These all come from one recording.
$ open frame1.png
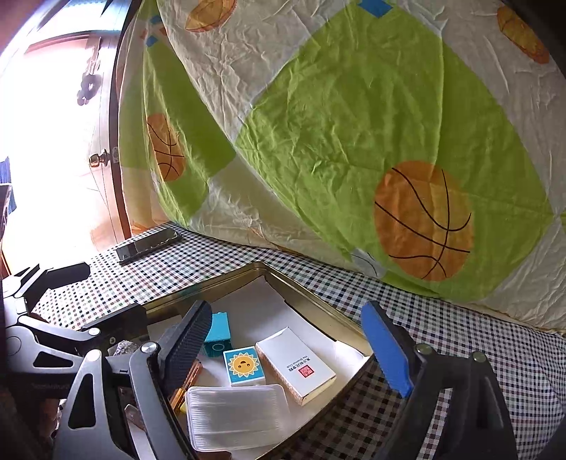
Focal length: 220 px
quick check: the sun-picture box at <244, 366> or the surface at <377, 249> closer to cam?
sun-picture box at <244, 366>

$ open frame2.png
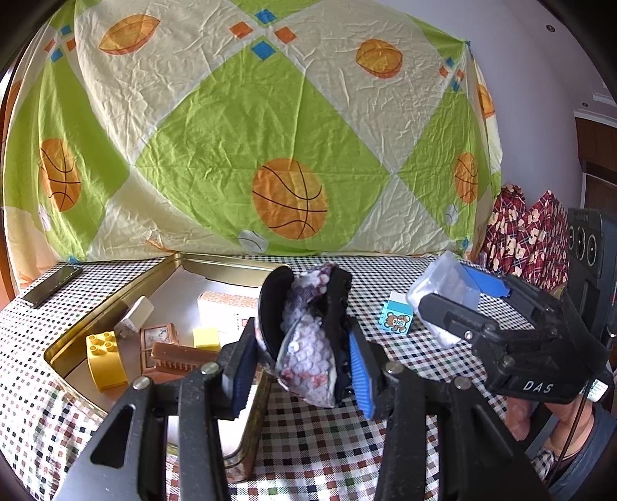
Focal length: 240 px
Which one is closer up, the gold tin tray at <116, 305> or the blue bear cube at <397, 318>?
gold tin tray

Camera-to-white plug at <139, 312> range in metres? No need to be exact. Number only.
0.21

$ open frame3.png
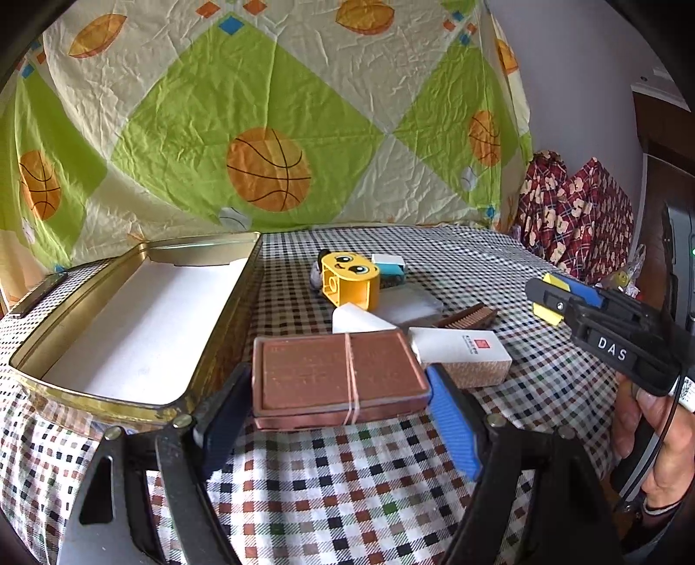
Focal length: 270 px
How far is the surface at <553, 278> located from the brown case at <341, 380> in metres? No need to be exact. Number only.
0.19

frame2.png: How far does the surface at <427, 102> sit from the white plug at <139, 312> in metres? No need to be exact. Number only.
0.73

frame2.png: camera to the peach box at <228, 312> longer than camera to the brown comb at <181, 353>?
Yes.

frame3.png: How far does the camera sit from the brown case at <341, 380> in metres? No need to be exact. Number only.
0.10

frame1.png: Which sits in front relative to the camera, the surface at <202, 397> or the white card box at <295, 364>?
surface at <202, 397>

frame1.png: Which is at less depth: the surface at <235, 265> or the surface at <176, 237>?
surface at <235, 265>

